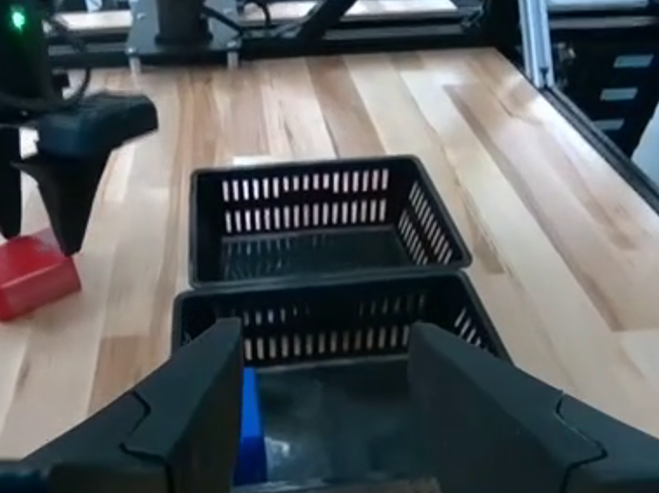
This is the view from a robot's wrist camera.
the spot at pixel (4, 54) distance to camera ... 11.0 in
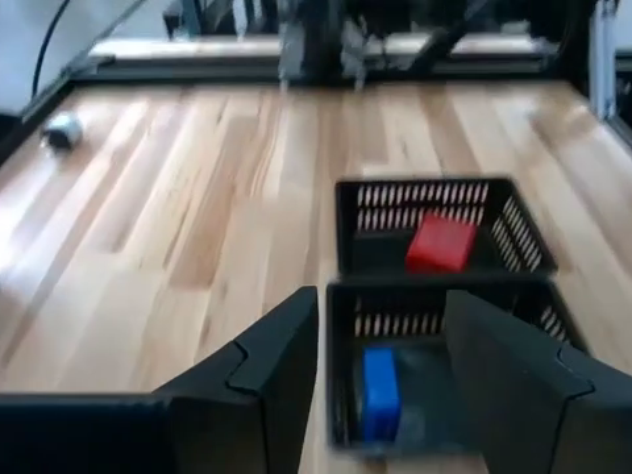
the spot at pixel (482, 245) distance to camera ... 15.2 in
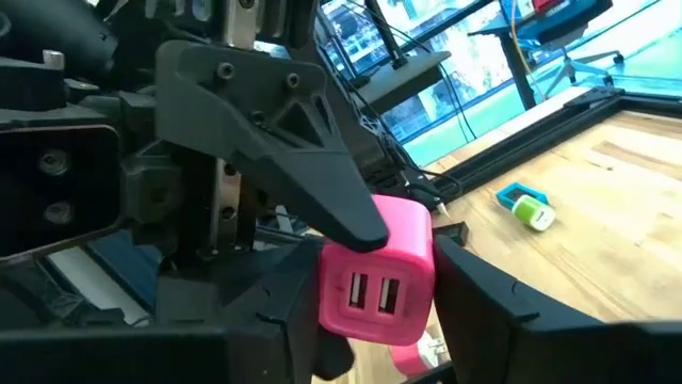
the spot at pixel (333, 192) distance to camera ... 3.3 in
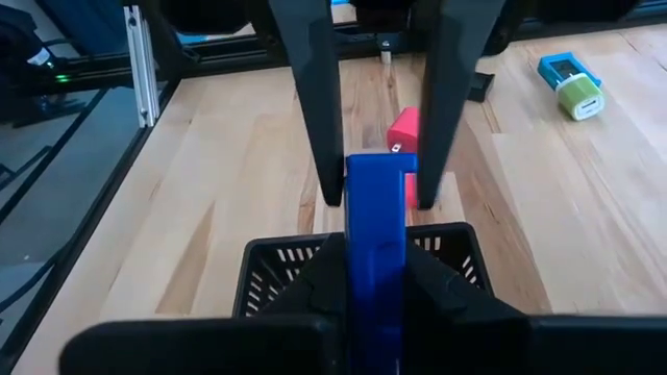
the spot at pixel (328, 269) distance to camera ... 3.1 in
